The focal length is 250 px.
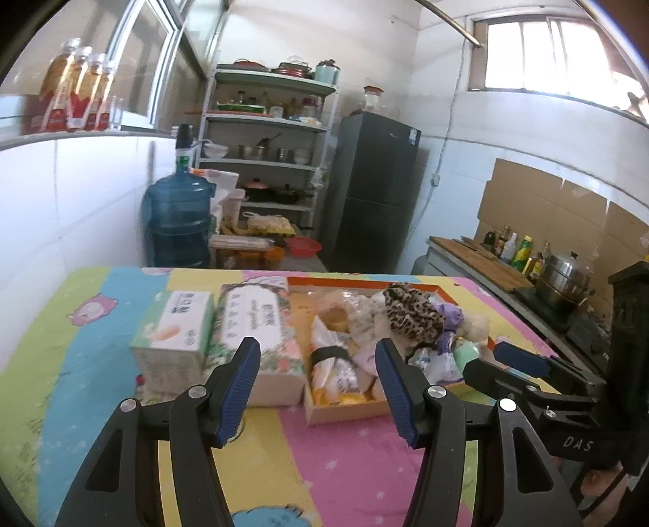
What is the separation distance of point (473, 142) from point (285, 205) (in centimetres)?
163.2

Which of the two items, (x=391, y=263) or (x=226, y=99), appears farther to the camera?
(x=391, y=263)

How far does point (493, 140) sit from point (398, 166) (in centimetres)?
85.0

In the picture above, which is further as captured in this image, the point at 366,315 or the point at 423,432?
the point at 366,315

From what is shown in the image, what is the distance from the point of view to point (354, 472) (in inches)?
6.42

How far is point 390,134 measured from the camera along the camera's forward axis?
170.6 centimetres

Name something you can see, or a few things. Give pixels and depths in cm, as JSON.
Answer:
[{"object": "floral tissue box", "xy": [255, 324], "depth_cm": 23.0}]

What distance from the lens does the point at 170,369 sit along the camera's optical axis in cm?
17.4

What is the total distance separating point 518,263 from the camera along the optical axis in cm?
115.6

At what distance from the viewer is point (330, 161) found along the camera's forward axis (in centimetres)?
220.1

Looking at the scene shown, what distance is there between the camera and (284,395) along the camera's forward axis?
0.204 m

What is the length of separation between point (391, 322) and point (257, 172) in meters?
2.135

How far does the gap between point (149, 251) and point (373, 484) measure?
105.1cm

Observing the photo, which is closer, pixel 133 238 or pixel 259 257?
pixel 133 238

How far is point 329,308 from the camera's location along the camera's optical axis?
313 mm

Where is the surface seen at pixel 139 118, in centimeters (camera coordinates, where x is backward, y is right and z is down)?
(-66.0, -73.4, -64.5)

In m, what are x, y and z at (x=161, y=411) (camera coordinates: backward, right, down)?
(-0.066, -0.056, 0.048)

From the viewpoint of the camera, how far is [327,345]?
26.1cm
